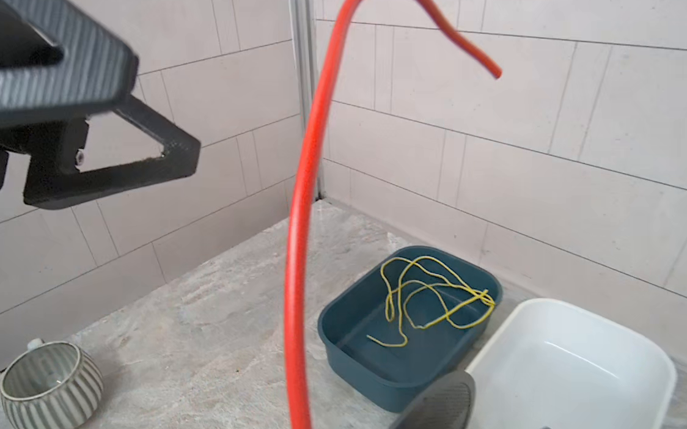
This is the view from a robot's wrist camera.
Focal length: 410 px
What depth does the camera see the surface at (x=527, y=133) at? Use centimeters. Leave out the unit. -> 60.2
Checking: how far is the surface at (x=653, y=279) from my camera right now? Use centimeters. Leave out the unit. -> 55.0
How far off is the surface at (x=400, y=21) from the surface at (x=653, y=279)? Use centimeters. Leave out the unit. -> 49.1
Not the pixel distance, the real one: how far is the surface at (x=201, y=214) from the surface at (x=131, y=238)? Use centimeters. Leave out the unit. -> 13.4
